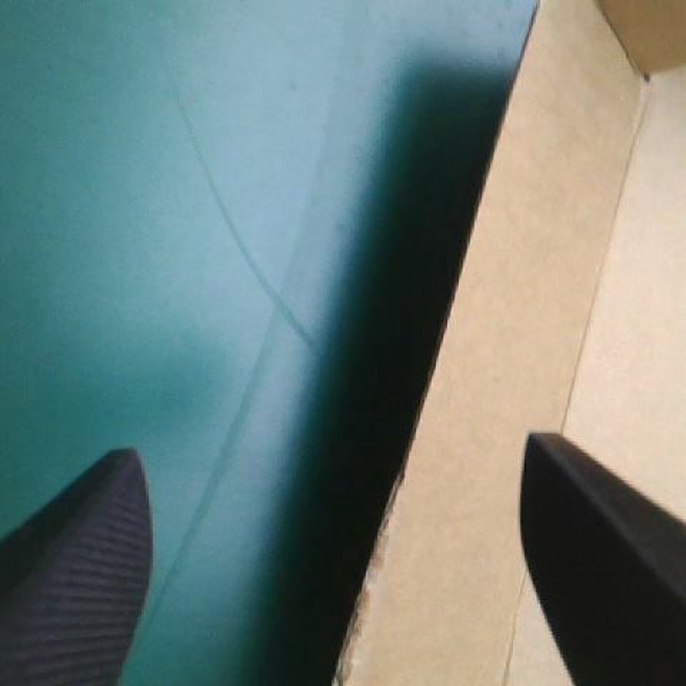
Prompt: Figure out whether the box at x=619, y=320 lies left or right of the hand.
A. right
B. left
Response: A

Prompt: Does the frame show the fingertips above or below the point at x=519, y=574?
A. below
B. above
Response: B

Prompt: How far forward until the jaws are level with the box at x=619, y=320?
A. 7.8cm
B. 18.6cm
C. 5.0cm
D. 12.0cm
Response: B

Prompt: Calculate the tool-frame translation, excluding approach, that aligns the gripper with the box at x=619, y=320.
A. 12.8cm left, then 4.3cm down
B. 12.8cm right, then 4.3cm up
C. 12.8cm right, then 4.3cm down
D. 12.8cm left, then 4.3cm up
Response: C

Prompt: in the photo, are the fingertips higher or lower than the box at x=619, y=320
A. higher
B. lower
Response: B

